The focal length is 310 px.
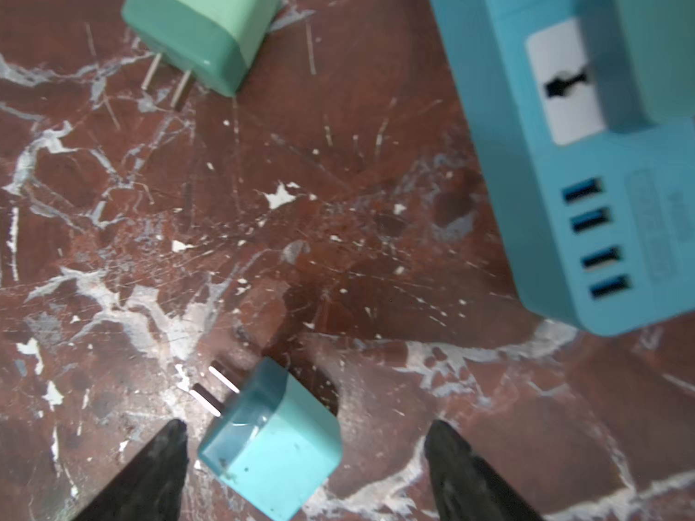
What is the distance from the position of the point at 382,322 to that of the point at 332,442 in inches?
1.97

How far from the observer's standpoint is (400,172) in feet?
0.450

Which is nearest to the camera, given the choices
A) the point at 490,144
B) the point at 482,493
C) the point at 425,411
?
the point at 482,493

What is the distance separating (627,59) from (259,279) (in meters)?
0.136

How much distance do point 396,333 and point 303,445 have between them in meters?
0.058

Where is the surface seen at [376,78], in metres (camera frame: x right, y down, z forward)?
(0.011, -0.071, 0.133)

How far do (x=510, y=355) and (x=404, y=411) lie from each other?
0.170ft

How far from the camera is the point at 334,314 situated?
141 mm

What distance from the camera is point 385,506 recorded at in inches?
5.96

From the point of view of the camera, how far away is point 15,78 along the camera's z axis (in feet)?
0.388

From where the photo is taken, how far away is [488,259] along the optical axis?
14.4cm

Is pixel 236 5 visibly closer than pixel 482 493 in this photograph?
No

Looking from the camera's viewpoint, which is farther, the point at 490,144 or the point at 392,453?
the point at 392,453

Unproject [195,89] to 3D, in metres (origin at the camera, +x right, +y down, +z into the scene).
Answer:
(-0.066, -0.069, 0.126)

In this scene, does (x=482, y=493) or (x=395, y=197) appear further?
(x=395, y=197)

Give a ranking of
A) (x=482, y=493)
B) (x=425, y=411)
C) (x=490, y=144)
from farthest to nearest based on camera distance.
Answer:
(x=425, y=411)
(x=490, y=144)
(x=482, y=493)

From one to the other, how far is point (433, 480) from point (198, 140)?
145 millimetres

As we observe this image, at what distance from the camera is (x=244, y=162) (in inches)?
5.15

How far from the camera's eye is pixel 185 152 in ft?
0.420

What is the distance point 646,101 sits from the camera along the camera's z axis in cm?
9.6

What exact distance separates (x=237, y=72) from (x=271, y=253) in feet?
0.227

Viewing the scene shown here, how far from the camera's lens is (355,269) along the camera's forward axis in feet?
0.458

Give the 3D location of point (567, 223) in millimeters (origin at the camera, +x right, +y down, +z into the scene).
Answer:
(70, -11, 113)
